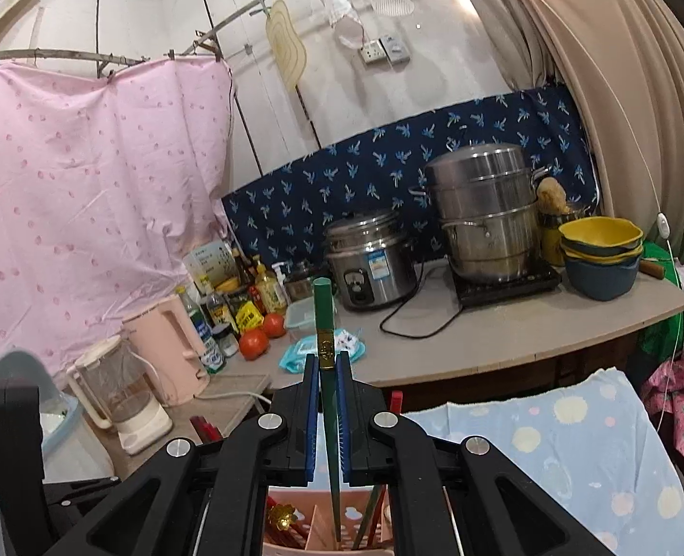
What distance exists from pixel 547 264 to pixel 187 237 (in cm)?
119.4

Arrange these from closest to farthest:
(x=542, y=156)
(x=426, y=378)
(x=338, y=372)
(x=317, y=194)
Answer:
(x=338, y=372) → (x=426, y=378) → (x=542, y=156) → (x=317, y=194)

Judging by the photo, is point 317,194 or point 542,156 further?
point 317,194

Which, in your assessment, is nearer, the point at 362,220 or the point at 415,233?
the point at 362,220

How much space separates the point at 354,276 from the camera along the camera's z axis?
2.668ft

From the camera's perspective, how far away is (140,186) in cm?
81.2

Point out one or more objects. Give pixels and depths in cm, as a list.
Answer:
- green chopstick [324,322]: 10.8 cm

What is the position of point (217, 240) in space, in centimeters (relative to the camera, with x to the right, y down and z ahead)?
(-52.5, -16.1, 117.1)

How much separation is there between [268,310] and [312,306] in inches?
10.19

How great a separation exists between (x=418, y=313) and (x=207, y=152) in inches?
39.06

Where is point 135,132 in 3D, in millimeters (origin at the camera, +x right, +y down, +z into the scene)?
(-722, -528, 766)

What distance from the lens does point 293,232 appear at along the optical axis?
116.6 cm

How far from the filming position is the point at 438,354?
1.838ft

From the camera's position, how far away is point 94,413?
46.1 cm

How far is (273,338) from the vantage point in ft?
2.90

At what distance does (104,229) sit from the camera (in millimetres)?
636

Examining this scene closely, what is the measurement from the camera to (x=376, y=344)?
0.67 metres

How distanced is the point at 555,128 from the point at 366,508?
1092mm
